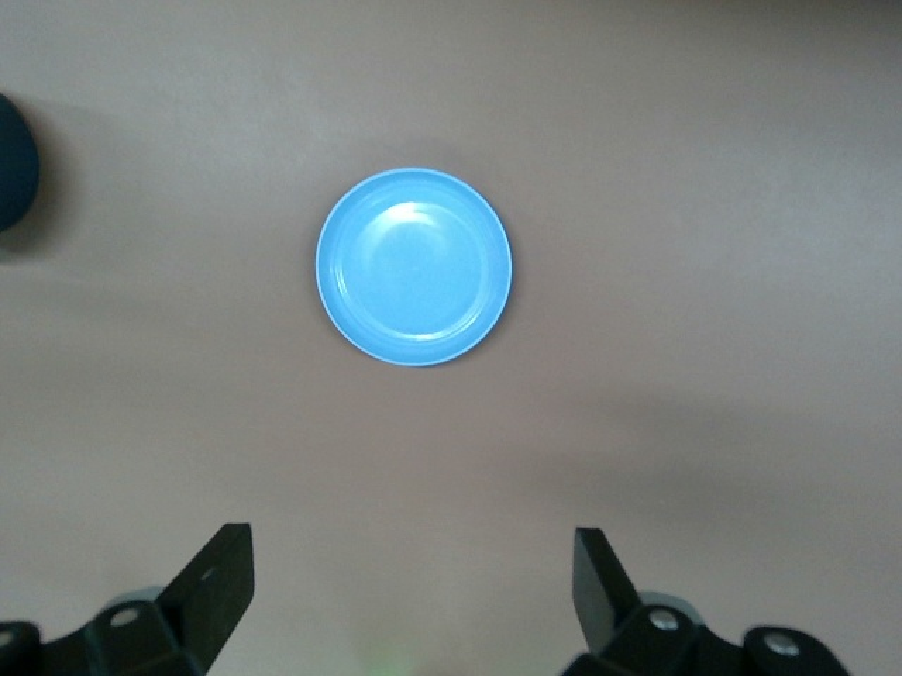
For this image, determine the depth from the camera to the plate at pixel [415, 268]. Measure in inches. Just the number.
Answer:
22.3
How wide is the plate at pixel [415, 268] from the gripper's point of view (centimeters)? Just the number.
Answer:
19.9
